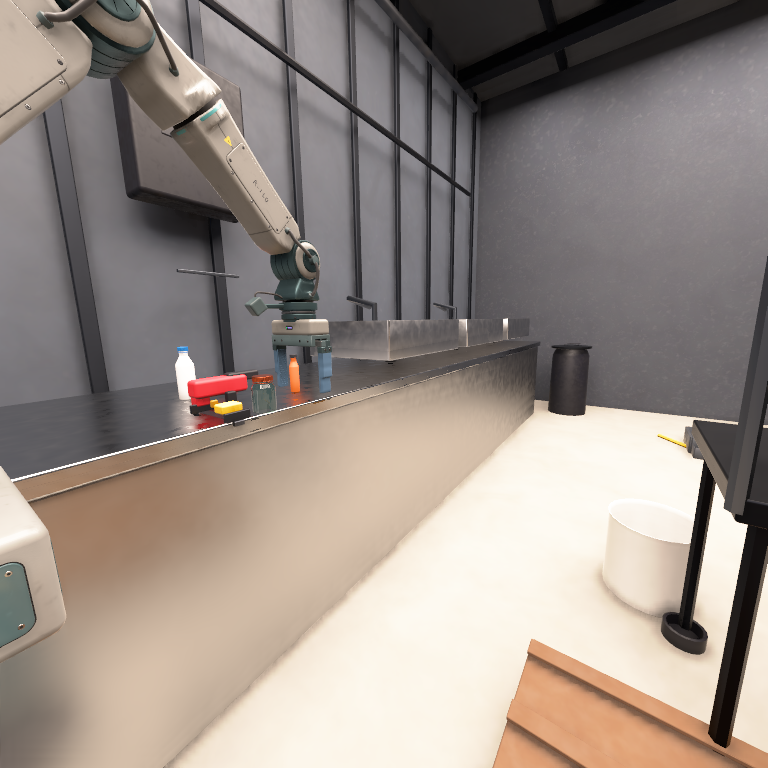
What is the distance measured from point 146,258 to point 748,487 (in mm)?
2203

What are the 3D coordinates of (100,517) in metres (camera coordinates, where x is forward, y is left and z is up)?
(0.710, 0.587, -0.277)

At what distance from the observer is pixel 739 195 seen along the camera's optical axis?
3341 mm

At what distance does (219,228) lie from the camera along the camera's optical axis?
1.848 metres

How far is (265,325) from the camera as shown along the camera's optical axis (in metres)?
2.191

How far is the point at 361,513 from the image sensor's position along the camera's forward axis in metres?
1.448

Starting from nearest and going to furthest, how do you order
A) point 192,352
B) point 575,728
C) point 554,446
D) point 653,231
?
point 575,728
point 192,352
point 554,446
point 653,231

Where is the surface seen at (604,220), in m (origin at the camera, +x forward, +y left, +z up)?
(3.986, -2.565, 1.902)

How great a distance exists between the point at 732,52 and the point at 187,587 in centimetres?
575.0

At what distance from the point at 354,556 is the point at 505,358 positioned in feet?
6.932

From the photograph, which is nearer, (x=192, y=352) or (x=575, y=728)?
(x=575, y=728)

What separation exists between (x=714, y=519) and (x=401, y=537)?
1.739 meters

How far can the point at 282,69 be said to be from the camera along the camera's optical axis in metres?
2.123

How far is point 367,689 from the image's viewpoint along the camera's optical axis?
1047mm

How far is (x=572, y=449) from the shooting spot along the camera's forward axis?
292.9 centimetres

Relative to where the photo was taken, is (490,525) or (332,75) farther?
(332,75)

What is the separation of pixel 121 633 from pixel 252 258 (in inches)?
73.66

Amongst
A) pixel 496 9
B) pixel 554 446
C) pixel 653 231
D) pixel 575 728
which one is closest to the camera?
pixel 575 728

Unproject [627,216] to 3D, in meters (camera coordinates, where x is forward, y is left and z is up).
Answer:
(3.859, -2.743, 1.887)

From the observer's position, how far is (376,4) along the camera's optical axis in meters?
2.753

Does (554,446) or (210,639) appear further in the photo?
(554,446)

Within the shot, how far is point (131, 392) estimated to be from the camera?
1334 mm

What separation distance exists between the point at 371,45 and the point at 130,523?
3.650 m
